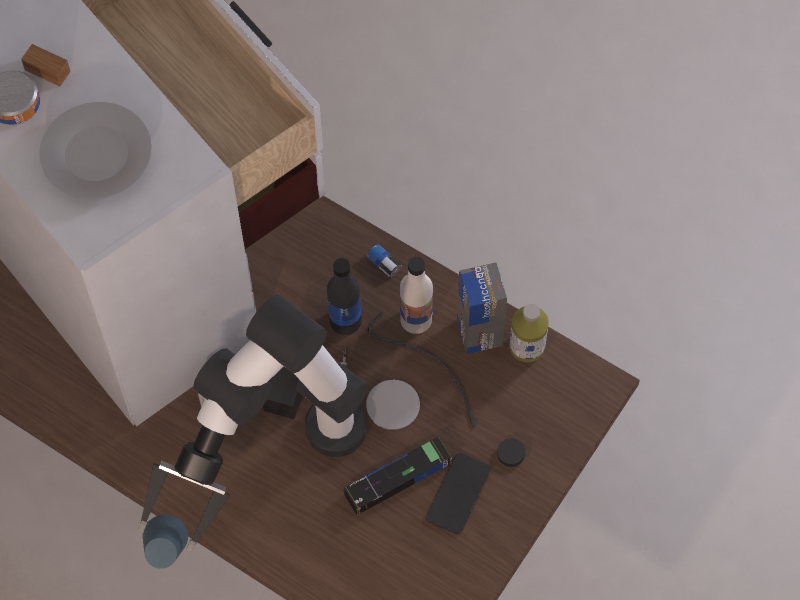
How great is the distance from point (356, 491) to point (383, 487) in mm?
49

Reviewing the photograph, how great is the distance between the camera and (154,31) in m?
3.406

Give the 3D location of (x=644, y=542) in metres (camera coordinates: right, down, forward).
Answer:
(0.538, 0.534, 4.330)

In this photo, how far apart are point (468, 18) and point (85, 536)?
161.1 cm

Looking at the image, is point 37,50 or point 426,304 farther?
point 426,304

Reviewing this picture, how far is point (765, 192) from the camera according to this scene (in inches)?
185.35

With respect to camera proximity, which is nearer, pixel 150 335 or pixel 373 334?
pixel 150 335

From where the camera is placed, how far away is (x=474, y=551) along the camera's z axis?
3.501 m

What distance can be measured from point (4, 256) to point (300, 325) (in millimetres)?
894

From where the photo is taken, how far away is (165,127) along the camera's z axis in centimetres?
314.5

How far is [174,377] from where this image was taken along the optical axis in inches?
140.04

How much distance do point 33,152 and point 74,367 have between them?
64.4 centimetres

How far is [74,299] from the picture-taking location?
3271 millimetres

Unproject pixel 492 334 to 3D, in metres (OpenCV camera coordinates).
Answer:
(0.170, 0.063, 3.614)

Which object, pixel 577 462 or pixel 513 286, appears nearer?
pixel 577 462

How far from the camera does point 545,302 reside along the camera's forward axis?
4.585m

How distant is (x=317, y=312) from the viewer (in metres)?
3.706

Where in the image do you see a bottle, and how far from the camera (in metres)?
[416, 298], 3.556 metres
